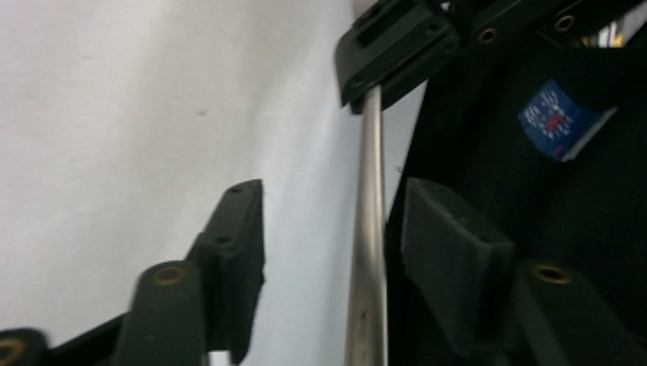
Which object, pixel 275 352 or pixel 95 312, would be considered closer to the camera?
pixel 95 312

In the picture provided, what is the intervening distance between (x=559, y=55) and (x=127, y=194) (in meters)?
0.27

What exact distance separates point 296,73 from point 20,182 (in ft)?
0.42

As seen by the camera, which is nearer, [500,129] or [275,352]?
[275,352]

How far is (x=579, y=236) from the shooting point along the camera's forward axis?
0.22 meters

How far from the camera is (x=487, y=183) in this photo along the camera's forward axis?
23.3 cm

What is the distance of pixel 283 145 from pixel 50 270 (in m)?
0.11

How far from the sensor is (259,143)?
17.7 centimetres

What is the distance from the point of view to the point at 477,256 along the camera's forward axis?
0.237 feet

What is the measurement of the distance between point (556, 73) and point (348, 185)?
0.540ft

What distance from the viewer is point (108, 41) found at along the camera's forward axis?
0.16m

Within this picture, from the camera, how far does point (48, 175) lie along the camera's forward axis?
148mm

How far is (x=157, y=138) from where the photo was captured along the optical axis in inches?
6.42

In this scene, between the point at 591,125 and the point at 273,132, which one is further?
the point at 591,125

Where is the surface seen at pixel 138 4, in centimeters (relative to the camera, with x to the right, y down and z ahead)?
(-8.3, -8.0, 16.5)

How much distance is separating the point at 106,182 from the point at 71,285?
0.144ft

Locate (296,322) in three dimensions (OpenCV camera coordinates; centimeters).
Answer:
(-1.3, 6.5, 17.5)

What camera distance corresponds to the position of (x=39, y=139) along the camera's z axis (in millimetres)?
149

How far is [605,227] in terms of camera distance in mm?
216

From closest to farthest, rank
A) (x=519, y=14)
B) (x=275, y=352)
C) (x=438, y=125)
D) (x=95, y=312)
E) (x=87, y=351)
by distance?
(x=87, y=351) < (x=519, y=14) < (x=95, y=312) < (x=275, y=352) < (x=438, y=125)

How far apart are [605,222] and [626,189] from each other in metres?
0.02

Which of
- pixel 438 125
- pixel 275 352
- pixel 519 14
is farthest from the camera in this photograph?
pixel 438 125

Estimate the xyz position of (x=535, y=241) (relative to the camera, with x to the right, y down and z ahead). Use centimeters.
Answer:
(12.2, 3.4, 22.6)
